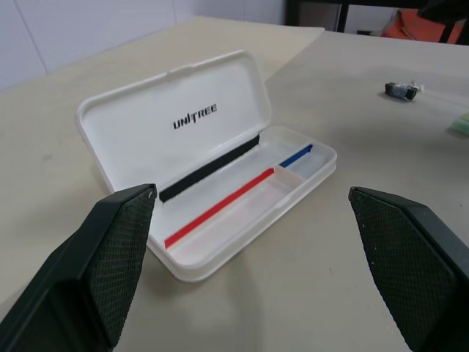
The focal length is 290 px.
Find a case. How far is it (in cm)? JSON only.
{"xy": [186, 130], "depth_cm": 26.2}
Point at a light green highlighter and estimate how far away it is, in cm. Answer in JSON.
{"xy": [459, 125], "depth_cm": 33.5}
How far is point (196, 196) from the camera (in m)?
0.27
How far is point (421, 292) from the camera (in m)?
0.07
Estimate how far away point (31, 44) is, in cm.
51.0
